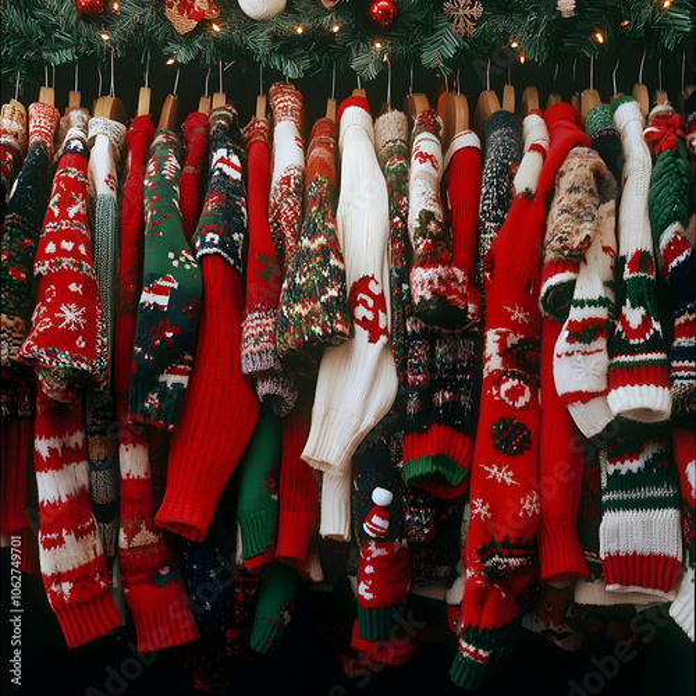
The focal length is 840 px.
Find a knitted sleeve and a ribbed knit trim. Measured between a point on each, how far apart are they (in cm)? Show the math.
Knitted sleeve: pixel (504, 440), depth ≈ 91.1 cm
Ribbed knit trim: pixel (641, 572), depth ≈ 90.2 cm
Difference across the image ≈ 20.3 cm
Depth difference = 91.1 - 90.2 = 0.9 cm
Distance = √(difference across the image² + depth difference²) = √(20.3² + 0.9²) = 20.3 cm
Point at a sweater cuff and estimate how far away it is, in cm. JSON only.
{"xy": [163, 621], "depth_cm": 97.2}
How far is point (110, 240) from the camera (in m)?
0.990
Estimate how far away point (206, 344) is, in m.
0.943
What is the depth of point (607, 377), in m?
0.894
